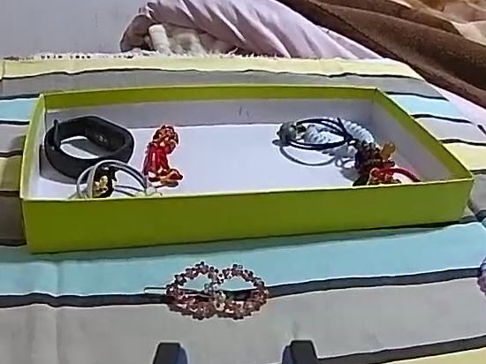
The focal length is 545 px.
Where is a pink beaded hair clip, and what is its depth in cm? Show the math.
Location: (215, 294)
Opposite edges: (164, 290), (267, 290)
Apparent size = 267 - 164 = 103 px
Actual size ~ 5.2 cm
Distance = focal length * actual size / apparent size = 545 * 5.2 / 103 = 27.5 cm
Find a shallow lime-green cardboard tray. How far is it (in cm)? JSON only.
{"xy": [240, 221], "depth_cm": 29.9}
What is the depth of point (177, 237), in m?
0.296
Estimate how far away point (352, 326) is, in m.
0.260
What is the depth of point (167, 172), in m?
0.349
